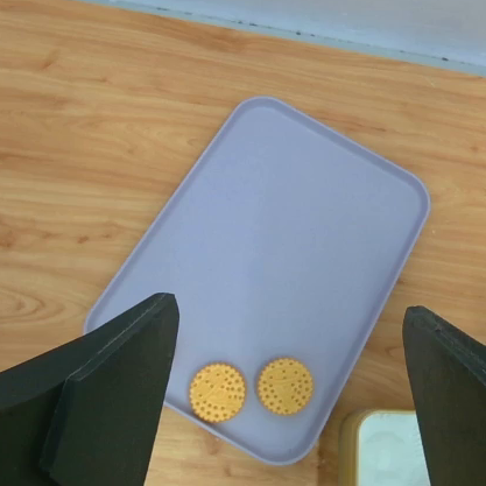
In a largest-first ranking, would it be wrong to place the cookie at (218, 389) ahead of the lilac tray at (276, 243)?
Yes.
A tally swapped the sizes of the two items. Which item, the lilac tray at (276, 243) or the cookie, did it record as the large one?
The cookie.
